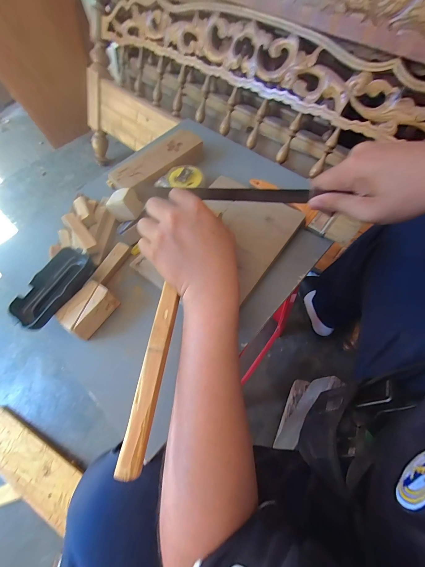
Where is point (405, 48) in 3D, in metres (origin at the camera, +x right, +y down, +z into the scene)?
(0.382, -0.464, 0.475)

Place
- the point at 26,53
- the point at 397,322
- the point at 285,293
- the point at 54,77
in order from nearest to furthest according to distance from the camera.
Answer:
1. the point at 285,293
2. the point at 397,322
3. the point at 26,53
4. the point at 54,77

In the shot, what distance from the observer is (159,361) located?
232 millimetres

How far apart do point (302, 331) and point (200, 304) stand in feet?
2.205

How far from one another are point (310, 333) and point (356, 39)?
2.455ft

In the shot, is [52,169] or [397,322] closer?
[397,322]

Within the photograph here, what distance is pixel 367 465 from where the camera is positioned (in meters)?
0.277

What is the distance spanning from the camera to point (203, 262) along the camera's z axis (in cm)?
24.2

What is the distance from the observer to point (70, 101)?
125.6 centimetres

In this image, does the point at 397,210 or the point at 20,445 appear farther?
the point at 20,445

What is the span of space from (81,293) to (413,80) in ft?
2.381

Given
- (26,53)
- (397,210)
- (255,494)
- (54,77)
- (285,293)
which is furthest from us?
(54,77)

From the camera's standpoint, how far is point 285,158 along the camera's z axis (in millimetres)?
668

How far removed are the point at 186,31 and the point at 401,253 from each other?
2.807 ft

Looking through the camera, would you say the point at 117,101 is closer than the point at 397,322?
No

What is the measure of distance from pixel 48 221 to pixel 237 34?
1.014m

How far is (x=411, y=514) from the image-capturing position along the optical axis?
15.6 centimetres

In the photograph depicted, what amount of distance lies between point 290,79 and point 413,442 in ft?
2.480

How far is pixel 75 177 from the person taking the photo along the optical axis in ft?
4.101

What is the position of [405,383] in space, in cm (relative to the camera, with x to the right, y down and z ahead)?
(27.7, 14.3, 34.5)

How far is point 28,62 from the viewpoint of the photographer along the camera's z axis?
1.088 m

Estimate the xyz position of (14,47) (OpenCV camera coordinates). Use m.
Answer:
(-0.852, -1.014, 1.034)

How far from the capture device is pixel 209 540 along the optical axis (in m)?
0.171
